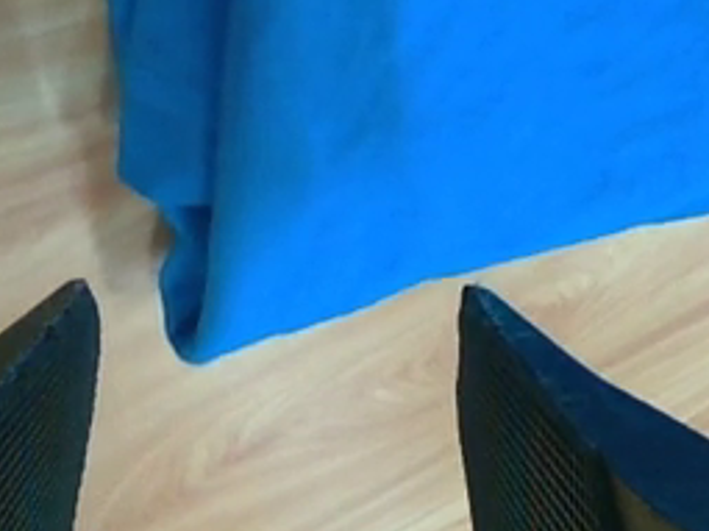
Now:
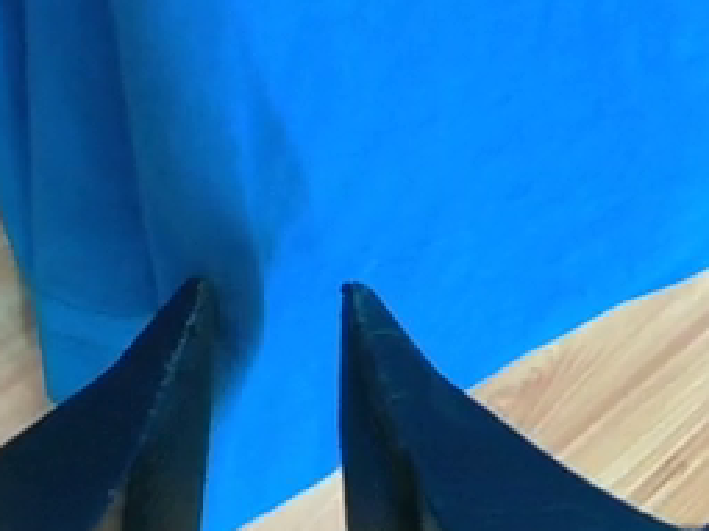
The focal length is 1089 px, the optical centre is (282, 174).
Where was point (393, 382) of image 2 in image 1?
on the gripper
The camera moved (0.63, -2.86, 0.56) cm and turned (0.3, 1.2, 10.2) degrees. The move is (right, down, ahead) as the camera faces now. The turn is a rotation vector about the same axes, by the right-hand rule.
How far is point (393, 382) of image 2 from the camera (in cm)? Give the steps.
In image 1: it moves with the camera, so can't triangulate
Depth by eye: about 11.0 cm
